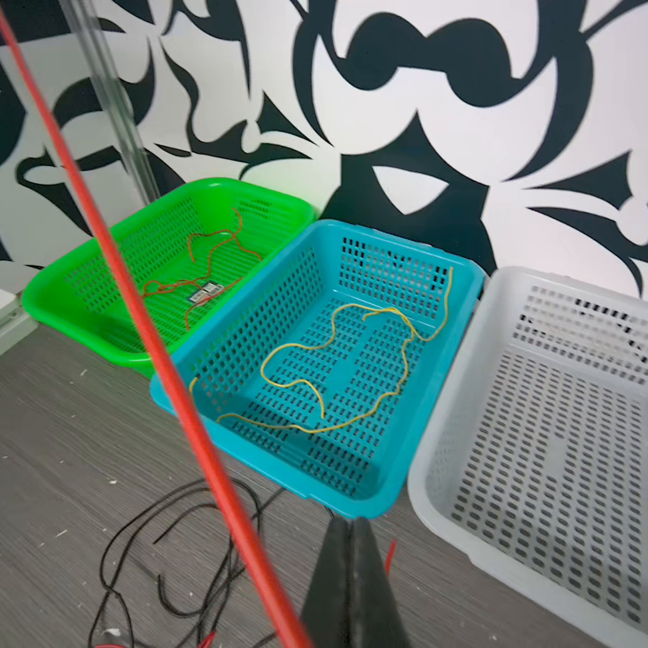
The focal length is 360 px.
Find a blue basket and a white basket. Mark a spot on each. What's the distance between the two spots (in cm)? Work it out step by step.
Blue basket: at (342, 264), depth ≈ 57.0 cm
White basket: at (594, 471), depth ≈ 39.3 cm
Offset in the image plane ≈ 36.7 cm
Depth offset = 57.0 - 39.3 = 17.7 cm
Total distance = √(offset in the image plane² + depth offset²) = √(36.7² + 17.7²) = 40.7 cm
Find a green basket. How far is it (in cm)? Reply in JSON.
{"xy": [72, 298], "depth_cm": 50.1}
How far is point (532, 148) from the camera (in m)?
0.444
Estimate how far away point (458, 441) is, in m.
0.372
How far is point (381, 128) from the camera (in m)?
0.518
